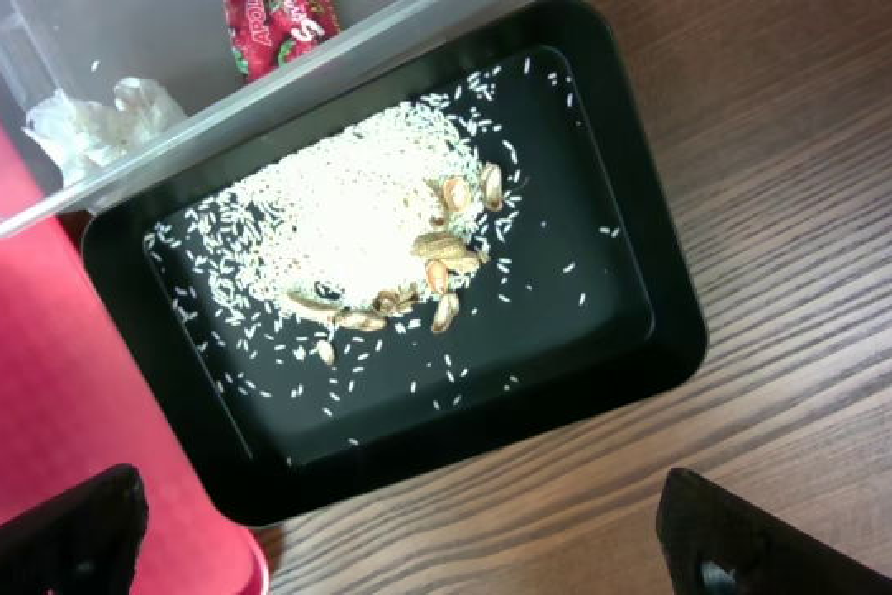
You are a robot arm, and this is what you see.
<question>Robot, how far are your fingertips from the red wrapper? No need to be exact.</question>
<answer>About 24 cm</answer>
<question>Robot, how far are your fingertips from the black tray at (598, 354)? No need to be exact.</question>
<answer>About 23 cm</answer>
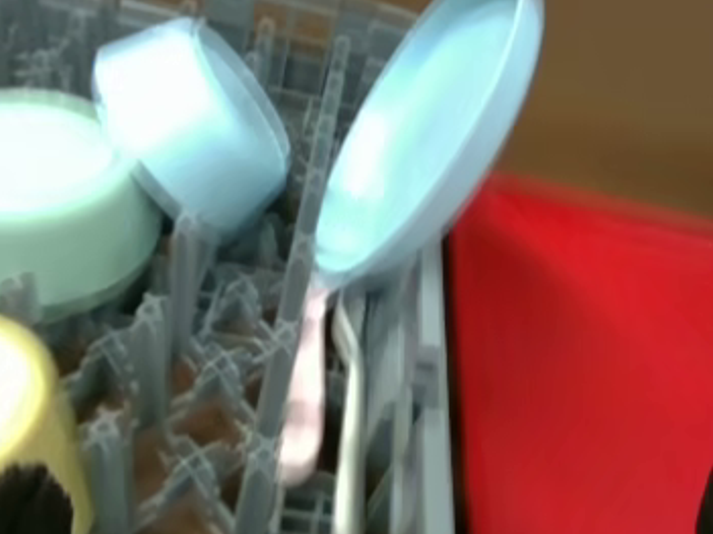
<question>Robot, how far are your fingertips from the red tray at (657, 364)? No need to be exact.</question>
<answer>About 38 cm</answer>
